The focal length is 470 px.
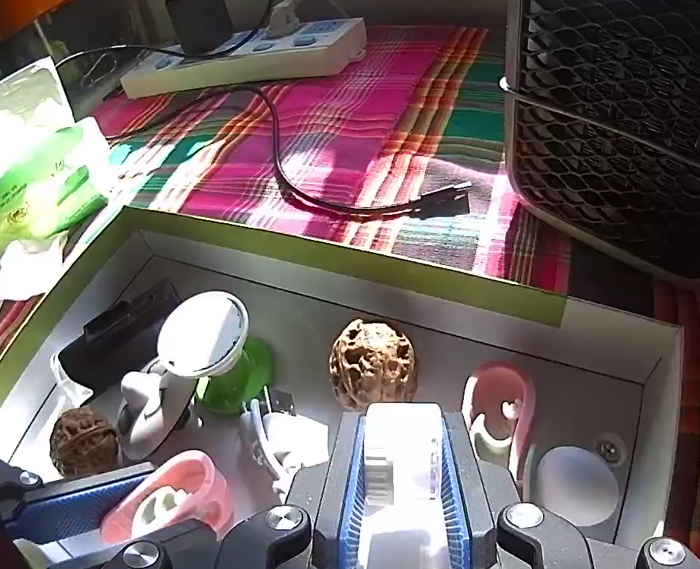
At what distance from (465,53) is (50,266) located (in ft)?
1.094

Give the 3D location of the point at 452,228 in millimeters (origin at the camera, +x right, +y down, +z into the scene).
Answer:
(45, -25, 201)

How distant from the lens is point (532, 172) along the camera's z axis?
0.171 m

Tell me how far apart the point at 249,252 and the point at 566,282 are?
126mm

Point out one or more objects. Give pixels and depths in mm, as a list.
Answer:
- grey fan heater [652,103]: 116 mm
- power strip [248,58]: 353 mm

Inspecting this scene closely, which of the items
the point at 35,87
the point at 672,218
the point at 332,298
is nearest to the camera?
the point at 672,218

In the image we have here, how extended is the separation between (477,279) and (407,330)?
4.0 centimetres

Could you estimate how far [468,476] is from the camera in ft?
0.286

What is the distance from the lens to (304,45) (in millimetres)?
337

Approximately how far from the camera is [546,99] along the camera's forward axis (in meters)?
0.146

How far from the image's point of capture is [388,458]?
0.341 feet

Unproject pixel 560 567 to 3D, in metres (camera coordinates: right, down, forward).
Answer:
(0.033, 0.045, 0.059)

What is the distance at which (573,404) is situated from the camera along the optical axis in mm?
138

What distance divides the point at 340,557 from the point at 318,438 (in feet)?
0.266

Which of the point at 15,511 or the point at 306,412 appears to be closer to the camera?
the point at 15,511

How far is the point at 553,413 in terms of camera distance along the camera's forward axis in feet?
0.451

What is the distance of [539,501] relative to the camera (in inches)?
4.35

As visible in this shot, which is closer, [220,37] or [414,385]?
[414,385]
